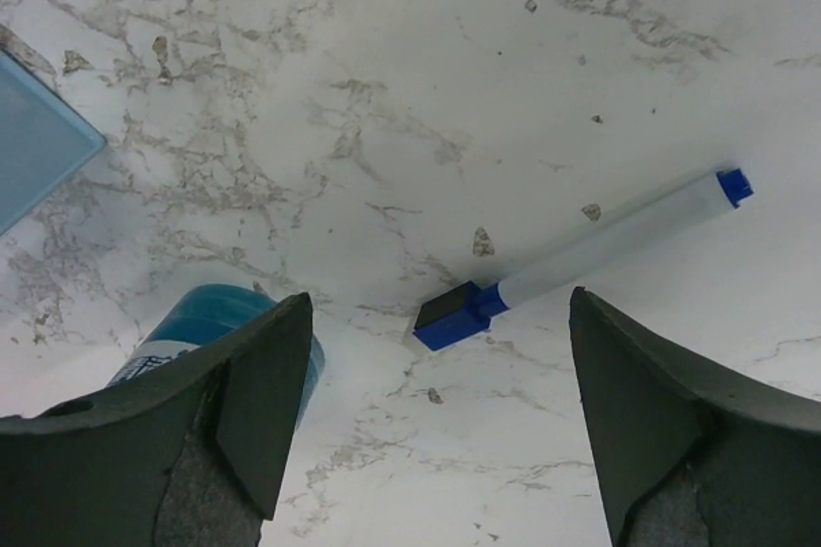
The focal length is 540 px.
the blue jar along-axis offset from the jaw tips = 20 millimetres
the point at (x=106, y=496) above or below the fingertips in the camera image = Below
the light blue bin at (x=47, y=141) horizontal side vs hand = Left
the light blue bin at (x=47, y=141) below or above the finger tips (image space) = Above
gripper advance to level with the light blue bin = 38 millimetres
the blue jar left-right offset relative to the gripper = Left: 82 millimetres
